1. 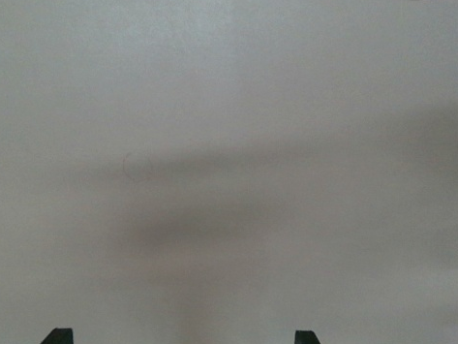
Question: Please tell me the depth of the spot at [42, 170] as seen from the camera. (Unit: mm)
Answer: Close to 539mm.

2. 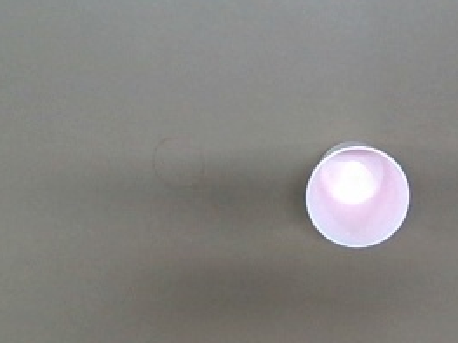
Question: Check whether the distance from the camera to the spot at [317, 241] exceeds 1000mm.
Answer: No

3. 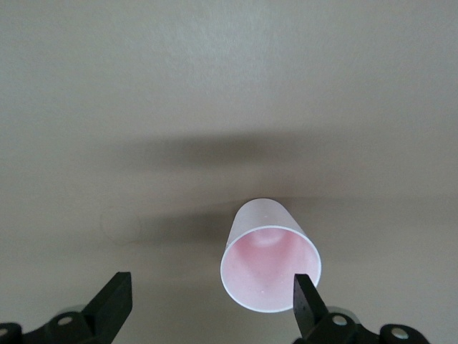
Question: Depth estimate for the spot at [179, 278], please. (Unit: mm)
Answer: Maybe 305mm.

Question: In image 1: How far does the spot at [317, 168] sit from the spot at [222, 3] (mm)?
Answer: Best guess: 268mm.

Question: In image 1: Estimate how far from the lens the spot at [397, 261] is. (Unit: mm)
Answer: The spot at [397, 261] sits about 631mm away.

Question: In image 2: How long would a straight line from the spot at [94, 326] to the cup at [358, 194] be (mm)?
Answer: Around 264mm, point to point.

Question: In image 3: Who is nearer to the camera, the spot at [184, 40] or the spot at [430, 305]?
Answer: The spot at [184, 40] is closer.

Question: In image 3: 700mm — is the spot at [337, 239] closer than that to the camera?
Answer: Yes

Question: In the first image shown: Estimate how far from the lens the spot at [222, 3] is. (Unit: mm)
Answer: Roughly 504mm from the viewpoint.

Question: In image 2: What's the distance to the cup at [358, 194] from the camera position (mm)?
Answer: Its depth is about 550mm.

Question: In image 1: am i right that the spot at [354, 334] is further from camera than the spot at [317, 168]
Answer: Yes

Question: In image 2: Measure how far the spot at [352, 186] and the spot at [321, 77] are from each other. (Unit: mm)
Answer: About 93mm.

